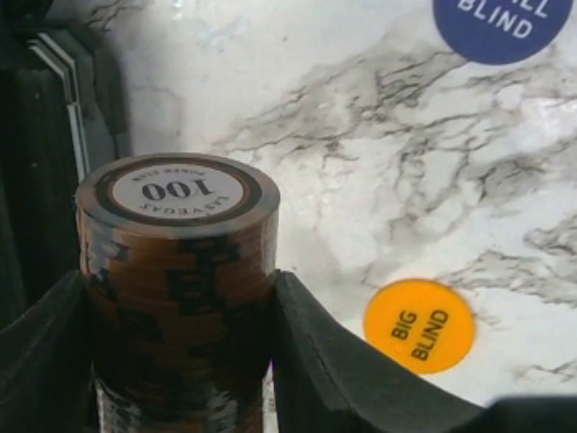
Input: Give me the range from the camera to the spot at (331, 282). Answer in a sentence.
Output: Measured from the camera, the spot at (331, 282) is 307 millimetres away.
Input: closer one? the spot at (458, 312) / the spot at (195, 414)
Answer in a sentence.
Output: Of the spot at (458, 312) and the spot at (195, 414), the lower depth value goes to the spot at (195, 414).
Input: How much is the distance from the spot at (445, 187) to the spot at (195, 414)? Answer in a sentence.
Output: The segment joining the spot at (445, 187) and the spot at (195, 414) has a length of 178 millimetres.
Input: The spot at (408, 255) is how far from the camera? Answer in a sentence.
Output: The scene depth at the spot at (408, 255) is 294 millimetres.
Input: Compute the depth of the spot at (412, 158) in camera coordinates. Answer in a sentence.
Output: The depth of the spot at (412, 158) is 276 millimetres.
